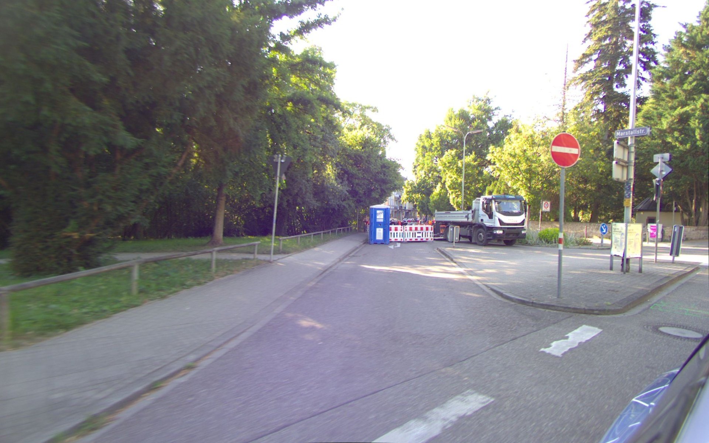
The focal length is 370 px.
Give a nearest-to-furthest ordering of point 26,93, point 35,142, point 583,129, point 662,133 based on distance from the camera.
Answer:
point 26,93
point 35,142
point 662,133
point 583,129

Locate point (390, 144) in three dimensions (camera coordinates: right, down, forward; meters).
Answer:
(4.19, -7.22, 37.88)

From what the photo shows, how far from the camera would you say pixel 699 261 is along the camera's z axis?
1214cm

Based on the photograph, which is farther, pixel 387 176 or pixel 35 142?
pixel 387 176

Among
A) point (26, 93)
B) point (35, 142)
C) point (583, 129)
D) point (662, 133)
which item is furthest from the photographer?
point (583, 129)

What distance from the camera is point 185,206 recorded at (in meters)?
24.8

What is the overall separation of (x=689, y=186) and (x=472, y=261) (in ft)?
92.4

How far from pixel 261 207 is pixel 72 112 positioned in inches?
876

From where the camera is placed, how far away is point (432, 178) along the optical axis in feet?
193

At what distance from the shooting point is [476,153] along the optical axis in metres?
50.7

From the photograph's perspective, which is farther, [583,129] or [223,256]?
[583,129]

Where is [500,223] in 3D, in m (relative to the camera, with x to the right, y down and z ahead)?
(8.46, 0.36, 20.59)

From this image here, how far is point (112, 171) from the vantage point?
7.46 meters

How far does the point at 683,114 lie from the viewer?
2626 centimetres

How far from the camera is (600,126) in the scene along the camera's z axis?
34619 millimetres

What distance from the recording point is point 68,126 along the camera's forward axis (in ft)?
21.9

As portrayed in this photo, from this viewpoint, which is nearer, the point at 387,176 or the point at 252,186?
the point at 252,186

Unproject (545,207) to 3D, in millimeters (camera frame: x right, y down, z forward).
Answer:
(16978, -845, 31787)

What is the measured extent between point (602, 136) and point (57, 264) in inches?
1563

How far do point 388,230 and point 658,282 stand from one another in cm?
1454

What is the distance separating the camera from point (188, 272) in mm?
7802

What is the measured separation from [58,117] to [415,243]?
17345 mm

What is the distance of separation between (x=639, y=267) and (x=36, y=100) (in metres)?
13.7
